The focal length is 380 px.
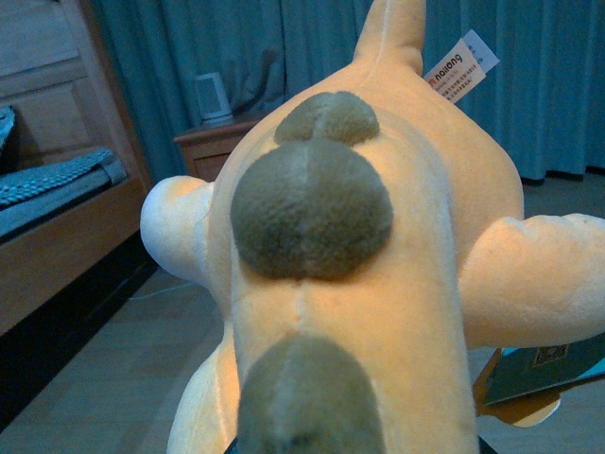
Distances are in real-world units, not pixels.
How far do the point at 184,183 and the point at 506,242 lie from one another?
0.131 meters

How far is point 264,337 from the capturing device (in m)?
0.062

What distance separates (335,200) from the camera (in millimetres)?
60

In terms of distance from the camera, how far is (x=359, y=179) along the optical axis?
0.209 ft

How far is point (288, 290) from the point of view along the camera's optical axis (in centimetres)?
6.3

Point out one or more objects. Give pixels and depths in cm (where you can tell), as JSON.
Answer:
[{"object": "orange-yellow plush toy", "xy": [378, 285], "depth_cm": 6.4}, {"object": "paper tag", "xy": [539, 374]}]

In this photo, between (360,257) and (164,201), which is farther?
(164,201)

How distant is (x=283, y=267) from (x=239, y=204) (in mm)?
13

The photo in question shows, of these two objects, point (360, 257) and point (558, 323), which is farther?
point (558, 323)

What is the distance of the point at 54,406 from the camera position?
98.7 cm

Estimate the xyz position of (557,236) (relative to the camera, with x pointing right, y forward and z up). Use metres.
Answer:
(0.080, 0.118, -0.002)

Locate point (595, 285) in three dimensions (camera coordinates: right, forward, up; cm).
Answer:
(8.7, 11.1, -1.6)

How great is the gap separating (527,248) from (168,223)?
0.128 meters

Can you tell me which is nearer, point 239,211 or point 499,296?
point 239,211

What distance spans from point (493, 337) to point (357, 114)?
0.086 m

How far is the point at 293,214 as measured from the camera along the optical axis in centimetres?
5.9

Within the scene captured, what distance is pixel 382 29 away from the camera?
0.533ft

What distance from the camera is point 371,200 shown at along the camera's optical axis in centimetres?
6.3
